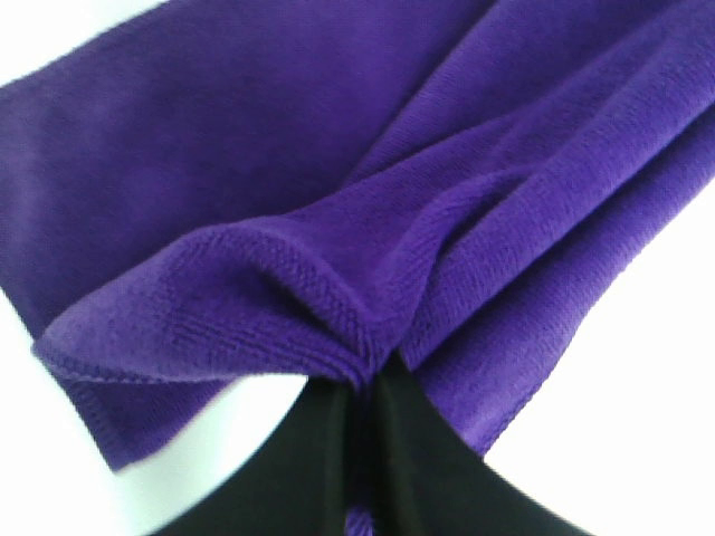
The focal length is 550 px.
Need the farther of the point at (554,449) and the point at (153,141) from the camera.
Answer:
the point at (554,449)
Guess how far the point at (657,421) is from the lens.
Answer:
about 23.8 cm
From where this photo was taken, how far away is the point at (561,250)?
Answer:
about 17.1 cm
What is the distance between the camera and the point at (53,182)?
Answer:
about 18.0 cm
